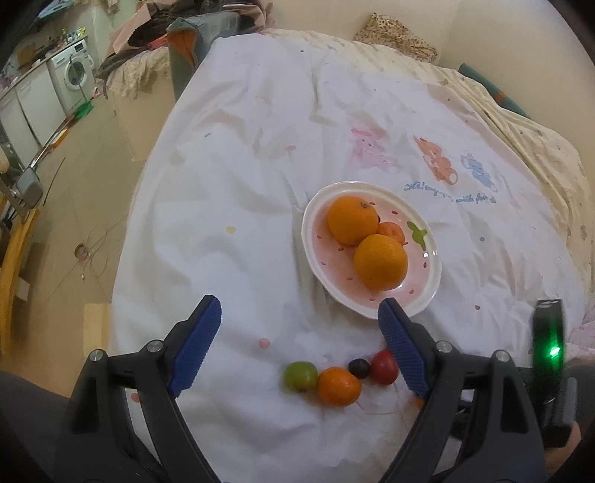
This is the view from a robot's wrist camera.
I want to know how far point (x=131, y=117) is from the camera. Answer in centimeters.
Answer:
approx. 58.6 centimeters
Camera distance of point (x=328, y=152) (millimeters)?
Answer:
approx. 352 millimeters
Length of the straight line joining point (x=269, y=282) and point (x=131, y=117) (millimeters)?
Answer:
approx. 842 millimeters
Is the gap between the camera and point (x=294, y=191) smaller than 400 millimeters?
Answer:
yes
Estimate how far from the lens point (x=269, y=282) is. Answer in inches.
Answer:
approx. 9.1 inches
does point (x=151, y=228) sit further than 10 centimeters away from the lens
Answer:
yes
